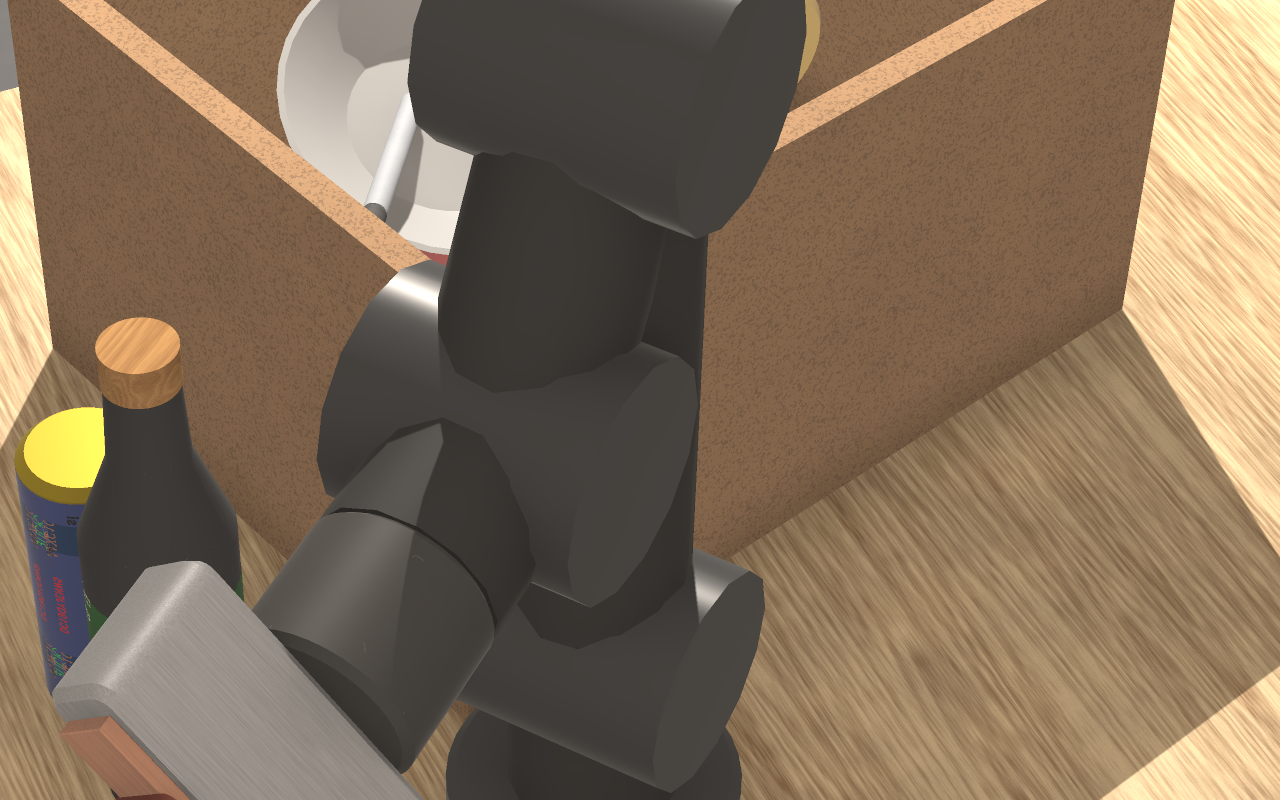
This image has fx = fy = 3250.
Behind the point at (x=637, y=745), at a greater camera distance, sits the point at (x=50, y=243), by 0.27 metres.
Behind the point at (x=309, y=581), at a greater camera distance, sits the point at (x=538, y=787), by 0.23 metres.
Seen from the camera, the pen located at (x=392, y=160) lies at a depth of 1.36 metres.
